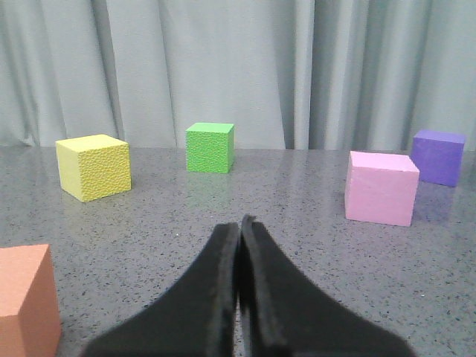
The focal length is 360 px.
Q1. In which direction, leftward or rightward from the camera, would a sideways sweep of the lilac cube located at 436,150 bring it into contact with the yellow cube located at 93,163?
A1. leftward

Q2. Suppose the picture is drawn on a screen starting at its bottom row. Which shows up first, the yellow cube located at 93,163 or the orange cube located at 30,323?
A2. the orange cube

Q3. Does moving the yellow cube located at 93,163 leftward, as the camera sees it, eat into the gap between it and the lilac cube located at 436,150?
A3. no

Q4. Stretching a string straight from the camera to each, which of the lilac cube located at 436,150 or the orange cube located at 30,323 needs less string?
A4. the orange cube

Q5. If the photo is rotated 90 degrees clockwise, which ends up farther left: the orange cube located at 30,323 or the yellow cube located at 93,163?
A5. the orange cube

